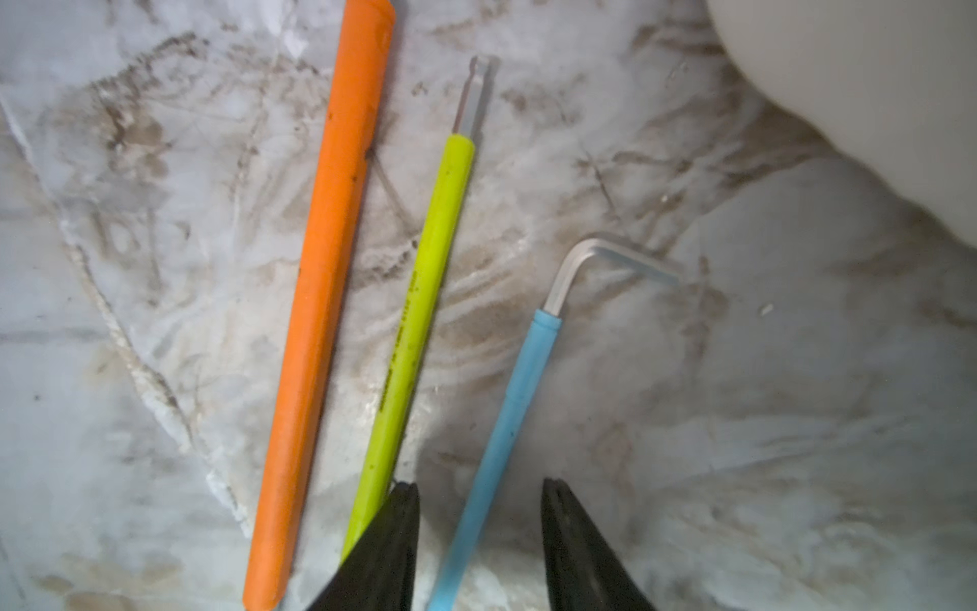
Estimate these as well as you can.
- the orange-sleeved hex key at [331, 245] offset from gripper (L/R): 40 mm to the left.
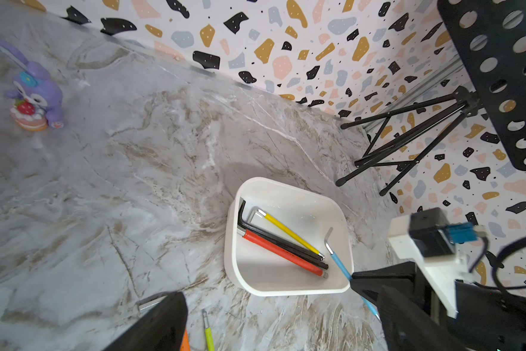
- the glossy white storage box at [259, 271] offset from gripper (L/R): 38 mm to the left.
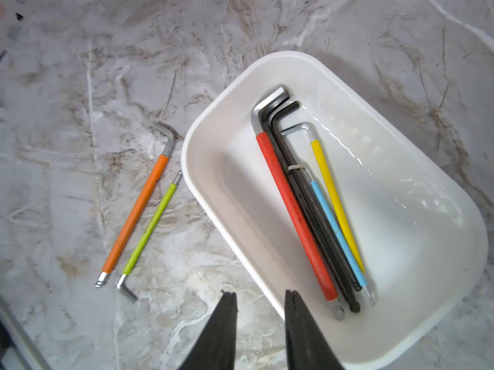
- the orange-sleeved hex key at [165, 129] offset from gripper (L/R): 131 mm to the left.
